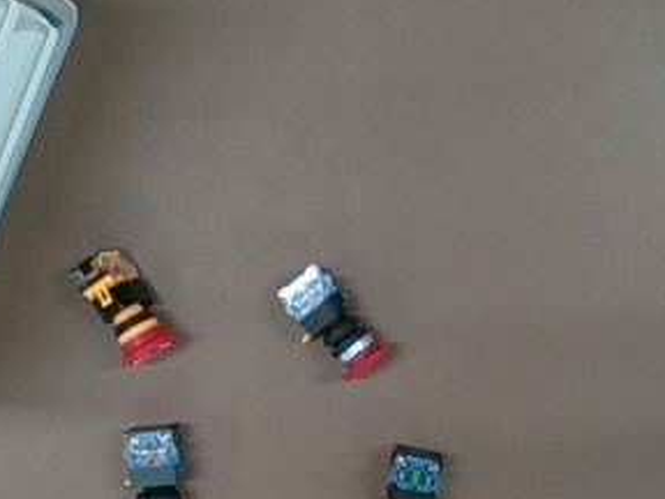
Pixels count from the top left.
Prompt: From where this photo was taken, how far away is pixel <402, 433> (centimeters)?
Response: 61.2 centimeters.

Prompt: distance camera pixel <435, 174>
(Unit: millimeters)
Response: The camera is 612 millimeters from pixel <435, 174>.

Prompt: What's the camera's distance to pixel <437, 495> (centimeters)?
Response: That's 58.5 centimeters.

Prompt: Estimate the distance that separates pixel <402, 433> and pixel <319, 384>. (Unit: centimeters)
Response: Looks like 6.7 centimeters.

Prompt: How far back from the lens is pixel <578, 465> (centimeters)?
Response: The depth is 60.8 centimeters.

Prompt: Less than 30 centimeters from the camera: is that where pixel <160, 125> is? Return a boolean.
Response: false

